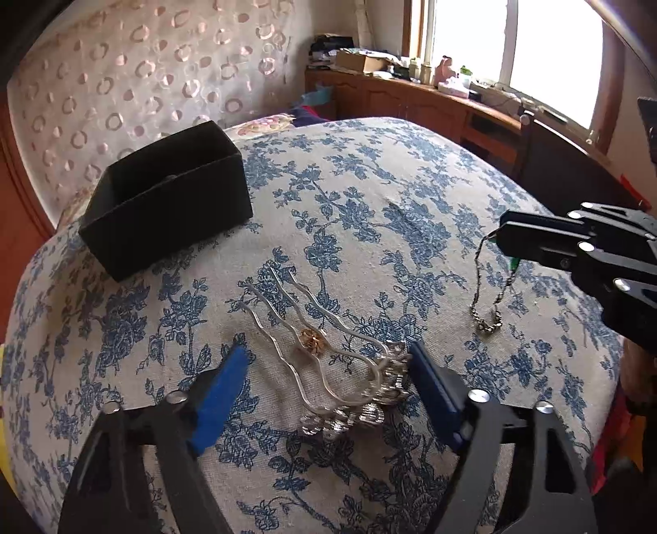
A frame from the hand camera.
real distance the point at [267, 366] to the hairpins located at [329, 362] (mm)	31
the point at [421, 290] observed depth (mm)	149
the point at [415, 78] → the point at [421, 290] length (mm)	1826
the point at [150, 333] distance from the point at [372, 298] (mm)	138
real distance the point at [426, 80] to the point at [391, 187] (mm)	1625
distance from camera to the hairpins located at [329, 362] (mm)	121
